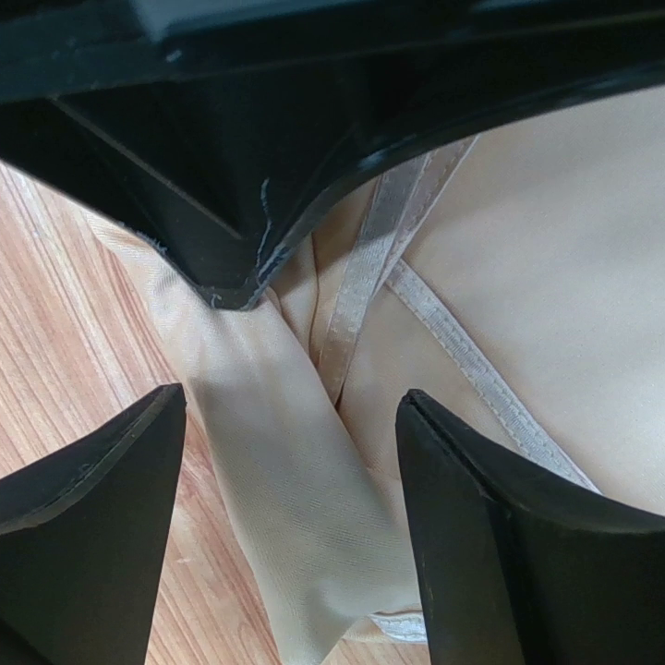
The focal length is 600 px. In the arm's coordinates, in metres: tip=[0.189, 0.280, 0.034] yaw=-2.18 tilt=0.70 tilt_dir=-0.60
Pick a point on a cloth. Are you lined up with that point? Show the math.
Cloth: pixel (610, 278)
Going straight down, the gripper lands at: (287, 384)
Error right in the picture ≈ 0.088 m
Error up in the picture ≈ 0.027 m
Picture right, in the arm's axes = (cos(yaw), sin(yaw)) = (cos(-2.18), sin(-2.18)) = (-0.572, -0.820)
Picture up, in the arm's axes = (-sin(yaw), cos(yaw)) = (0.820, -0.572)
Move = error right × picture right + error up × picture up = 0.088 × (-0.572, -0.820) + 0.027 × (0.820, -0.572) = (-0.028, -0.088) m
New position = tip + move = (0.189, 0.280) + (-0.028, -0.088) = (0.161, 0.192) m
Distance to move = √((-0.028)² + (-0.088)²) = 0.092 m
Lined up (within 0.02 m)? 0.092 ≥ 0.02, so no
